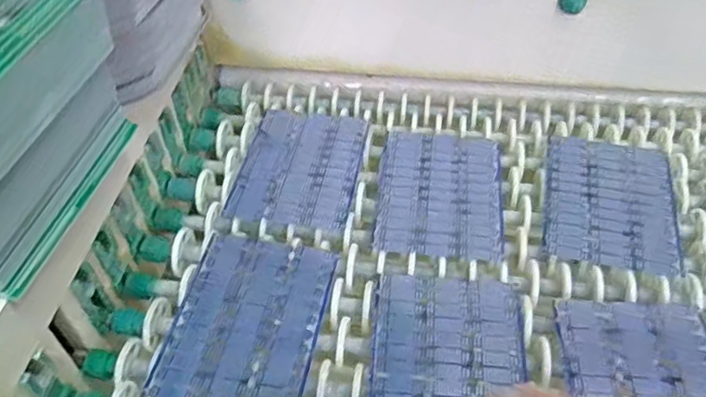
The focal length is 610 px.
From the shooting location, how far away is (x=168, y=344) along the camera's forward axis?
17.24 inches

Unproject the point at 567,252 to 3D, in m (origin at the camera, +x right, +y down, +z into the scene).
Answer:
(0.174, 0.044, 0.494)

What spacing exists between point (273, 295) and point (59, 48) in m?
0.225

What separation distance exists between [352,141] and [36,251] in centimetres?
29.2

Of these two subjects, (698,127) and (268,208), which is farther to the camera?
(698,127)

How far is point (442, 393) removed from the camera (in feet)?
1.342

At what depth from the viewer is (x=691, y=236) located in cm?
51.1

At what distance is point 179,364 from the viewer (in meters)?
0.428

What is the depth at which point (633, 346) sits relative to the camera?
16.84 inches

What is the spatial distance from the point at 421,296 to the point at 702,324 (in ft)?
0.668

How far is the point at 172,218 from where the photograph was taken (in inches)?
22.28

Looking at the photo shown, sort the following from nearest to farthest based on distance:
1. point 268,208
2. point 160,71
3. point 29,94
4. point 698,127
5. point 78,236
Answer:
point 29,94
point 78,236
point 160,71
point 268,208
point 698,127

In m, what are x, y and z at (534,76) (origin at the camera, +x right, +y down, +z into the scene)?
(0.187, -0.126, 0.627)

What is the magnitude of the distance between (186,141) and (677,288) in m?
0.454

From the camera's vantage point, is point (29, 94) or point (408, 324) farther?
point (408, 324)

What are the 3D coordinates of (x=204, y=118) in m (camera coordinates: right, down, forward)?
(-0.155, -0.084, 0.637)

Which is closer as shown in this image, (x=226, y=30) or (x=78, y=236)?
(x=78, y=236)

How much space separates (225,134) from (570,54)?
35.4cm

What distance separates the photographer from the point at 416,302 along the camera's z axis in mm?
458

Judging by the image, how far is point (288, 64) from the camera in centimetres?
64.2

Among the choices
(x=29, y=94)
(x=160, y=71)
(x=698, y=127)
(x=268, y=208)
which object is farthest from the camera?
(x=698, y=127)

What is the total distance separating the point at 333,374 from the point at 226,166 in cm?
23.4

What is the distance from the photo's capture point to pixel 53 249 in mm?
390
